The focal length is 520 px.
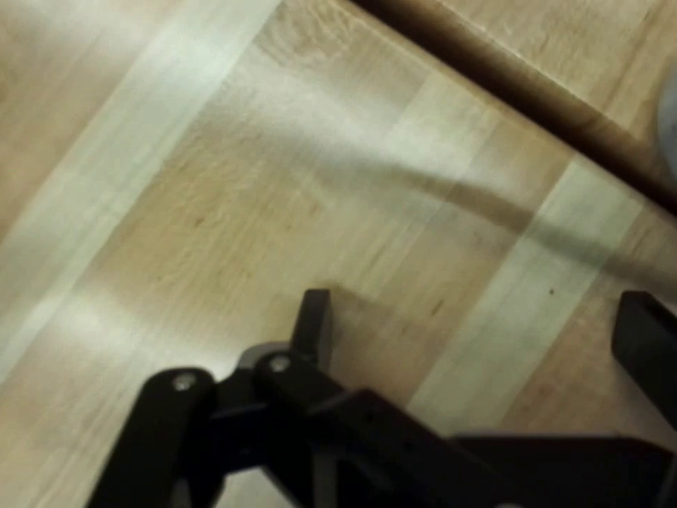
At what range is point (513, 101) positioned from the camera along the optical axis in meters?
0.174

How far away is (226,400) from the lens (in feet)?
0.363

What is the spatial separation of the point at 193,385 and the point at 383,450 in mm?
43

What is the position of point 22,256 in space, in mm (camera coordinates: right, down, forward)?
(-100, 1, 174)

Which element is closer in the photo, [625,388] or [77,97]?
[625,388]

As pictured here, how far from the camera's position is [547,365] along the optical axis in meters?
0.158

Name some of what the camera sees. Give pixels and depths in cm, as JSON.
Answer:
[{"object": "light-brown wooden table", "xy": [210, 212], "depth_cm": 17.0}, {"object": "dark crack", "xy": [563, 130], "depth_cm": 17.1}]

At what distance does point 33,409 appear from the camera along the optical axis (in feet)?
0.555

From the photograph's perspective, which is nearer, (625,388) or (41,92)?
(625,388)

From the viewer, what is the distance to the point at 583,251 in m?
0.159

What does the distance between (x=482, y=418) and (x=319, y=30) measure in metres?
0.136

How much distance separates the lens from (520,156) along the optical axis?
163mm

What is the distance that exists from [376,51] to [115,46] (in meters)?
0.086

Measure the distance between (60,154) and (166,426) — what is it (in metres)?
0.118

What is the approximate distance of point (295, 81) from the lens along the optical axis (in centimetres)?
17.1

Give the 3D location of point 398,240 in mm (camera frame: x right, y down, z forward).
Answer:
(19, -4, 164)

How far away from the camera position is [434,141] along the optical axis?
6.53 inches
